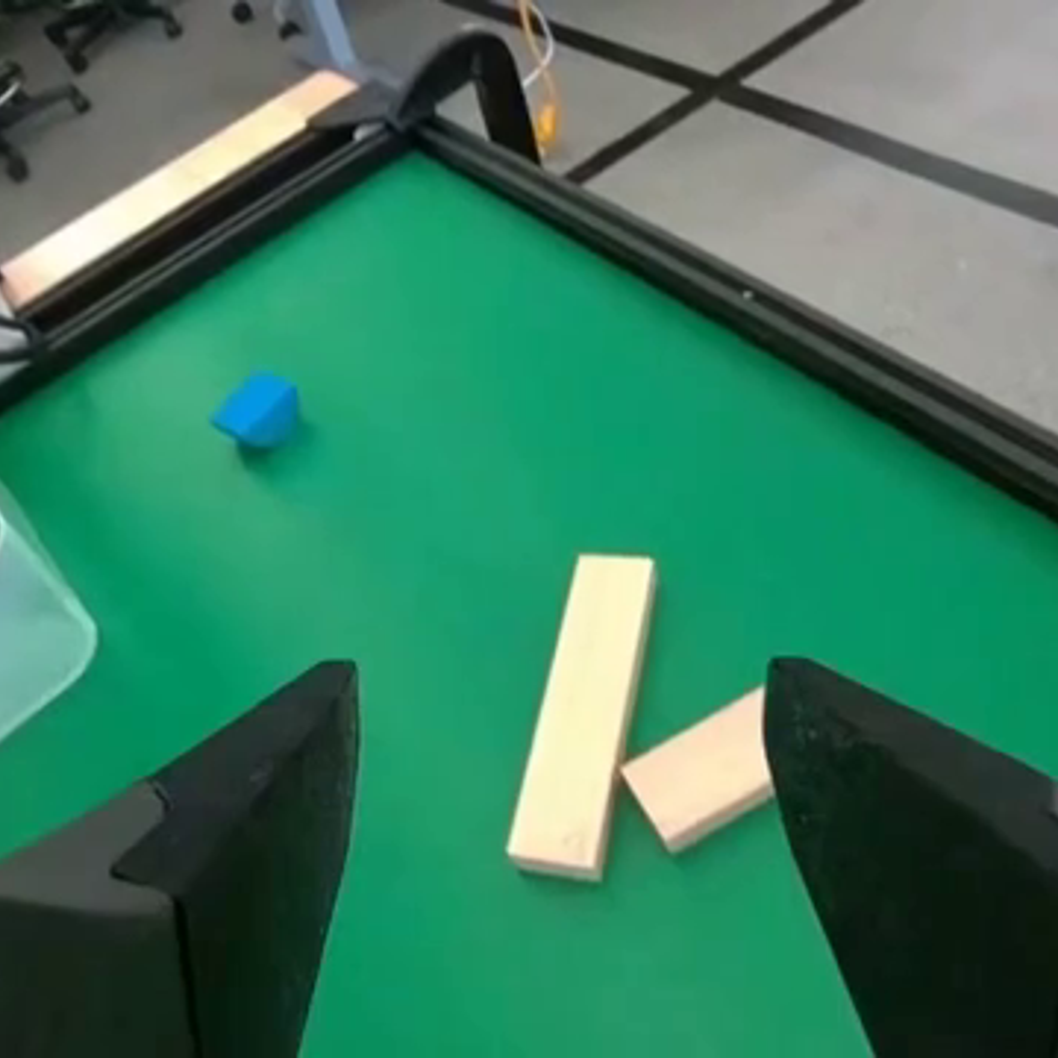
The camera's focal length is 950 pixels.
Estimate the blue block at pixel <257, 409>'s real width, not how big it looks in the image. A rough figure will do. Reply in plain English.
To grasp the blue block at pixel <257, 409>, the gripper must open about 4 cm.

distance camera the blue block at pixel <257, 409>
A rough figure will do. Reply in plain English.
From the lens, the blue block at pixel <257, 409> is about 47 cm away.

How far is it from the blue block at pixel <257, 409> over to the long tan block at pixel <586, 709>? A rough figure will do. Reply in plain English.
The blue block at pixel <257, 409> and the long tan block at pixel <586, 709> sit about 24 cm from each other.

